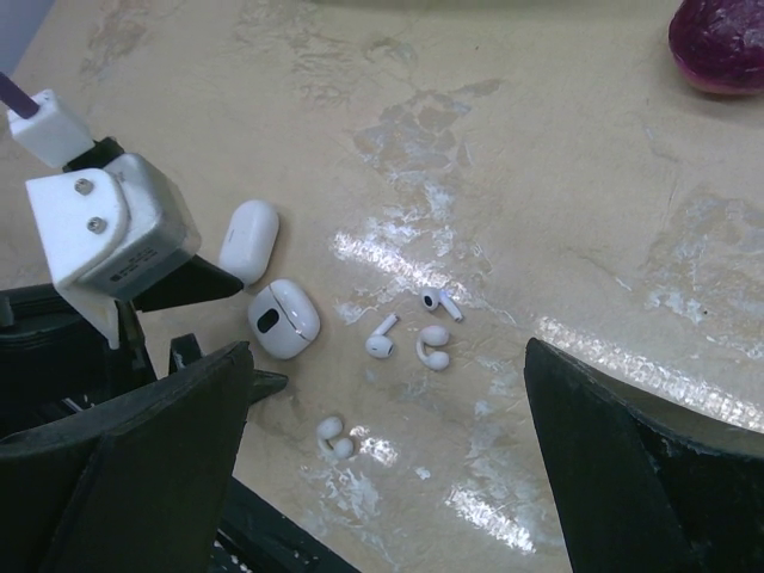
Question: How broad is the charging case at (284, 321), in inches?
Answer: Approx. 1.7 inches.

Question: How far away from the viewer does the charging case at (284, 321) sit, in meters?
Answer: Approx. 0.319 meters.

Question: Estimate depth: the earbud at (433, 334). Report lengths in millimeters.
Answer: Approx. 293 millimeters.

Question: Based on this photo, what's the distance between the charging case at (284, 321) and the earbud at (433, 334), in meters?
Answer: Approx. 0.102 meters.

